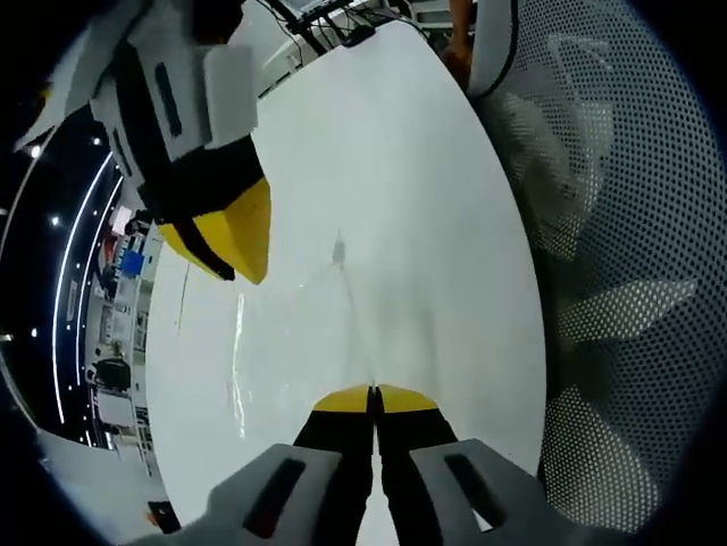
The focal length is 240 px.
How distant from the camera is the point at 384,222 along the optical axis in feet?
0.626

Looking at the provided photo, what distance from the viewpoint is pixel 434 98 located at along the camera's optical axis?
0.203 metres

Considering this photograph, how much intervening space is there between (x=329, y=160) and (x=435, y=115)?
13.1cm

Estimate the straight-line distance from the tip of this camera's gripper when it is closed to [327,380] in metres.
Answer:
0.069

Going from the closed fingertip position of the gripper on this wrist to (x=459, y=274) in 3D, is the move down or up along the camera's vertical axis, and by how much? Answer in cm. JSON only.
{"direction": "up", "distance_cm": 5.2}

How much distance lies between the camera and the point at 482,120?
165mm

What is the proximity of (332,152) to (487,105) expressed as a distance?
0.184 meters

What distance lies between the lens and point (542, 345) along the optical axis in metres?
0.107

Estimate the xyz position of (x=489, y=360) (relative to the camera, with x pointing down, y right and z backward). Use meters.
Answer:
(0.048, 0.070, -0.123)

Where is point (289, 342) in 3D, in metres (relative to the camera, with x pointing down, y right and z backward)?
(0.061, -0.076, -0.210)

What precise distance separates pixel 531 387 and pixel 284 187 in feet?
1.088

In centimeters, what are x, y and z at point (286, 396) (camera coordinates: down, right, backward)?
(11.1, -7.8, -19.5)

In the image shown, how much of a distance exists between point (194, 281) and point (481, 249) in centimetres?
48.8

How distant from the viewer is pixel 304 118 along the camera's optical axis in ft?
1.091

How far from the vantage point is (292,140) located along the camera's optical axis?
325 mm

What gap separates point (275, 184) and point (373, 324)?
0.829 feet

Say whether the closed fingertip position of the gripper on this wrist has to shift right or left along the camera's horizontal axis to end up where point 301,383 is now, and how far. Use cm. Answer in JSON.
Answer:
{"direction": "left", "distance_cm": 5.8}

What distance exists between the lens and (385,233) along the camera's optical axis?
187mm

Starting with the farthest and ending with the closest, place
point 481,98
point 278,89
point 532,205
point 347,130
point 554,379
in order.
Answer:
point 278,89
point 347,130
point 481,98
point 532,205
point 554,379

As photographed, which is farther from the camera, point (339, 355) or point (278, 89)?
point (278, 89)

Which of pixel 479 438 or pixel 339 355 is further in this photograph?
pixel 339 355

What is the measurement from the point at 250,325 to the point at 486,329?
0.242m

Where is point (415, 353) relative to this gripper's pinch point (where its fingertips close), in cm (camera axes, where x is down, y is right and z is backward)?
(-0.2, 3.2, -2.4)

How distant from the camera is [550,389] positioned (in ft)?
0.317

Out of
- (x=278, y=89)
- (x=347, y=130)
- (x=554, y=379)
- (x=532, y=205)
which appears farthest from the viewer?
(x=278, y=89)

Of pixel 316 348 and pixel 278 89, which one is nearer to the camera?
pixel 316 348

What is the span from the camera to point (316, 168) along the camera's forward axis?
264 mm
